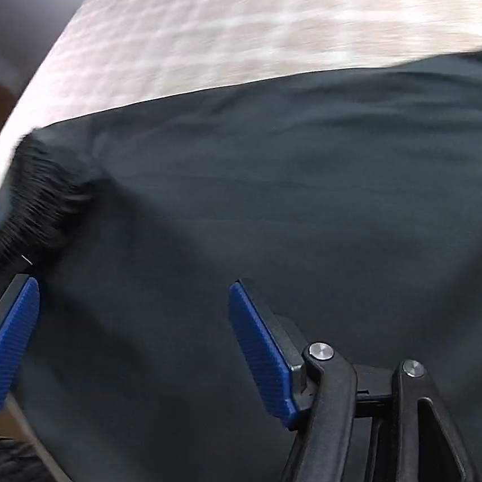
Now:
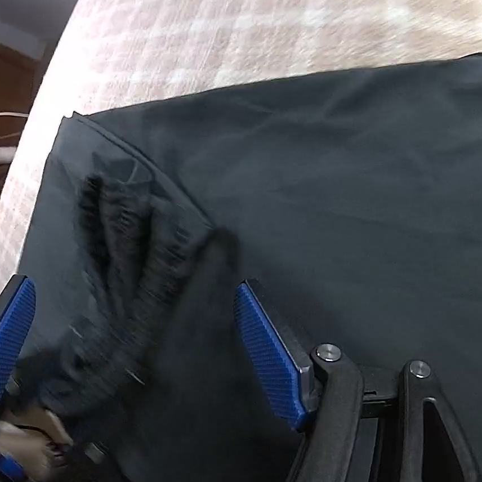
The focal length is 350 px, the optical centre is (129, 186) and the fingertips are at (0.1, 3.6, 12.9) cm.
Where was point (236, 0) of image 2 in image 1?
[169, 46]
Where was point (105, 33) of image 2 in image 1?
[73, 67]
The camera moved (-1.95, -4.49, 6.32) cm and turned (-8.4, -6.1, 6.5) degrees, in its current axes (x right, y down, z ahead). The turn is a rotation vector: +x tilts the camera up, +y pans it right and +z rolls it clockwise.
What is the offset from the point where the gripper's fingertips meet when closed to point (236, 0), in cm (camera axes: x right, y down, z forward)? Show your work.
Match in image 1: (169, 46)
Lens distortion: too large to triangulate
Depth ≈ 18.3 cm
Right of the camera ≈ 6.5 cm
Down from the camera ≈ -11.3 cm
Offset = (right, down, depth) - fingertips = (6.5, -11.3, 18.3) - (0.1, 3.6, 12.9) = (6.4, -14.9, 5.4) cm
Would the fingertips close on that exact spot? no
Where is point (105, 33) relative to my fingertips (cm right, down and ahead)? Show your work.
Match in image 1: (73, 67)
Lens distortion: too large to triangulate
Depth ≈ 30.1 cm
Right of the camera ≈ -2.2 cm
Down from the camera ≈ -14.2 cm
Offset = (right, down, depth) - fingertips = (-2.2, -14.2, 30.1) - (0.1, 3.6, 12.9) = (-2.3, -17.8, 17.2) cm
Would the fingertips close on that exact spot? no
